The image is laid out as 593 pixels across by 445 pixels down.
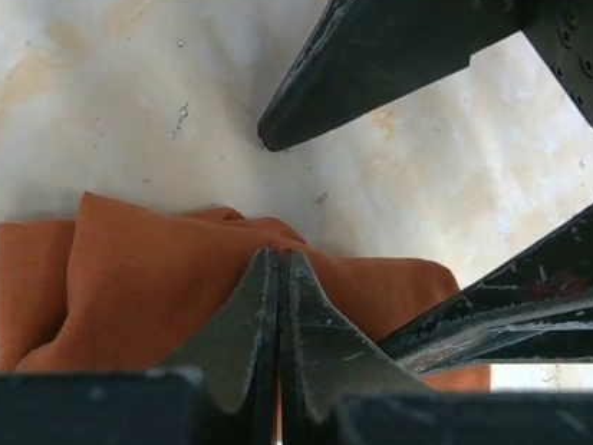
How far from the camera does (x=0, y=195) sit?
0.468 feet

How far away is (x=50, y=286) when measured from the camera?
0.449ft

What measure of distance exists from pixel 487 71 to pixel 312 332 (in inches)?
6.73

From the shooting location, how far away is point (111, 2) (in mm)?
159

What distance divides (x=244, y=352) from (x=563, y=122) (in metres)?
0.213

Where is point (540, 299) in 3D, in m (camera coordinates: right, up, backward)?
(0.041, -0.013, -0.105)

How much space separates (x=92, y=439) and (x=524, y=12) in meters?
0.166

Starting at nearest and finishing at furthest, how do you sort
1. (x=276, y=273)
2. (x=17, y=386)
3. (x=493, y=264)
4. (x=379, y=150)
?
(x=17, y=386) < (x=276, y=273) < (x=379, y=150) < (x=493, y=264)

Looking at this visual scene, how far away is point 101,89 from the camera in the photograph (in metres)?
0.157

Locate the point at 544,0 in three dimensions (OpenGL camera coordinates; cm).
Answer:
(6.2, 5.5, -15.3)

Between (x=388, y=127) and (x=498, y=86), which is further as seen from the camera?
(x=498, y=86)

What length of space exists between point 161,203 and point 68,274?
0.036 m

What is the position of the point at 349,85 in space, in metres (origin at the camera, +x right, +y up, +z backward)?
(0.014, 0.037, -0.165)

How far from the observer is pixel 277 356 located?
96mm

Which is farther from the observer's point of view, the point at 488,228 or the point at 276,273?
the point at 488,228

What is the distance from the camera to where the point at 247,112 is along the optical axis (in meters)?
0.179

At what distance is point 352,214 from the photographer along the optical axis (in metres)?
0.196

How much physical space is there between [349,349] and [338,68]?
8.8 centimetres

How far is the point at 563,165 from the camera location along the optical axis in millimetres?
254

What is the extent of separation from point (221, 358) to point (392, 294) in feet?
0.280

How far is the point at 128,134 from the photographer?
16.0 centimetres

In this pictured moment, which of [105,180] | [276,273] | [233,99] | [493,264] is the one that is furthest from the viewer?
[493,264]

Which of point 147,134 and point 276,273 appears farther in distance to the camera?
point 147,134
